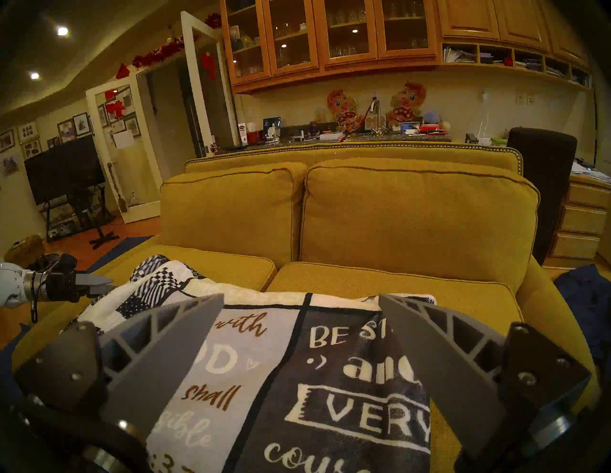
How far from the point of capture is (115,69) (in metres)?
2.719

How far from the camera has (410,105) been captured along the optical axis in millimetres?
1777

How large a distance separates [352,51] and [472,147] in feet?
4.681

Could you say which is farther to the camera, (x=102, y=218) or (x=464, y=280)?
(x=102, y=218)

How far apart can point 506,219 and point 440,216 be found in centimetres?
16.0

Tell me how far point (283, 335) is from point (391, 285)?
0.972ft

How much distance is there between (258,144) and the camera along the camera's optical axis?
6.579 feet

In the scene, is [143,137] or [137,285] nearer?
[137,285]

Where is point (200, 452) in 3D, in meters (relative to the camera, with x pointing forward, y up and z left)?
(0.190, -0.222, 0.101)

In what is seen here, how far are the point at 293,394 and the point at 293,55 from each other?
2.192m

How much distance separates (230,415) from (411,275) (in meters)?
0.474

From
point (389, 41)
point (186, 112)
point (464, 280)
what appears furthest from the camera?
point (186, 112)

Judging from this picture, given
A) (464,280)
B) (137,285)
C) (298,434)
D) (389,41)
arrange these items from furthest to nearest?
(389,41), (464,280), (137,285), (298,434)

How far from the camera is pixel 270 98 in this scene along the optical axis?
7.176 ft

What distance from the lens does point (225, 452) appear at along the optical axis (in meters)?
0.191

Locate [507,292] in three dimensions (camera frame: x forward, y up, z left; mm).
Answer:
(448, -131, -463)

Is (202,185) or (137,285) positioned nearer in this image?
(137,285)

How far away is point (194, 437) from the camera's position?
20.6 cm

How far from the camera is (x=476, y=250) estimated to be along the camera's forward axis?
499mm

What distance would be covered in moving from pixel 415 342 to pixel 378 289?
1.489ft

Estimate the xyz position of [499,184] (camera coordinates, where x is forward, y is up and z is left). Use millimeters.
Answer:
(499, 121, -484)

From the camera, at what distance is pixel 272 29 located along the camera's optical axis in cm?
163.9

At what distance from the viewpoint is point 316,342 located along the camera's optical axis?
31.0 cm
